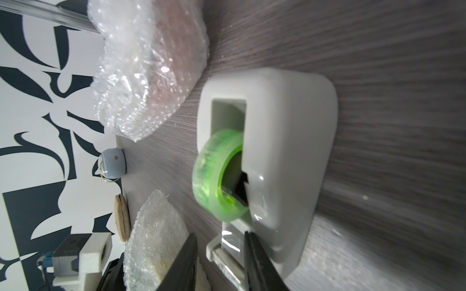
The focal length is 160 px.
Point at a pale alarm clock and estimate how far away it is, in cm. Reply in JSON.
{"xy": [112, 164], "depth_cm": 47.4}
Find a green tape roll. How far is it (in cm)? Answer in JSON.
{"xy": [213, 171], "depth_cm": 7.3}
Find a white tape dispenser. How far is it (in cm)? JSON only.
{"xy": [289, 126], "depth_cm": 6.1}
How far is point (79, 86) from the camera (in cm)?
53.0
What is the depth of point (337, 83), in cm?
8.0
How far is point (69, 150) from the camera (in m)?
0.549
